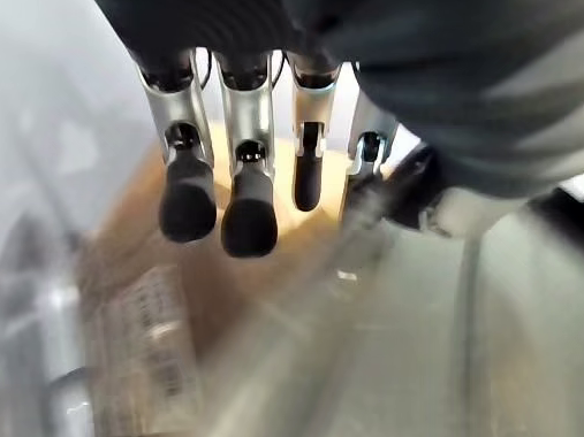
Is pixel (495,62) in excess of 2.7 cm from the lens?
yes
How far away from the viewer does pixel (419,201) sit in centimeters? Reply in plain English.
In this image, the depth of pixel (419,201) is roughly 10.7 cm.
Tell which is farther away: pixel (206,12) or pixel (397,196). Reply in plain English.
Between pixel (206,12) and pixel (397,196), the greater distance from the camera belongs to pixel (397,196).
